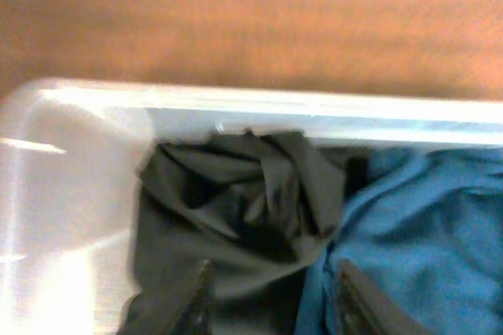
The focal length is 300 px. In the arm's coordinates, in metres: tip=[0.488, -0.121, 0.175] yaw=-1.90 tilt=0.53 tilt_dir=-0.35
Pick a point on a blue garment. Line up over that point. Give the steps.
Blue garment: at (431, 236)
Going straight down, the gripper lands at: (273, 233)
Offset right in the image ≈ 0.113 m
Offset up in the image ≈ -0.006 m
Image right, in the arm's axes = (cos(yaw), sin(yaw)) = (cos(-1.90), sin(-1.90)) = (-0.323, -0.946)
Image up, in the arm's axes = (-sin(yaw), cos(yaw)) = (0.946, -0.323)
Move = offset right · image right + offset up · image up = 0.113 · (-0.323, -0.946) + (-0.006) · (0.946, -0.323) = (-0.042, -0.105) m
Goal = tip + move = (0.488, -0.121) + (-0.042, -0.105) = (0.446, -0.226) m
Distance to move = √((-0.042)² + (-0.105)²) = 0.113 m
Lined up already (within 0.02 m)? 0.113 ≥ 0.02, so no
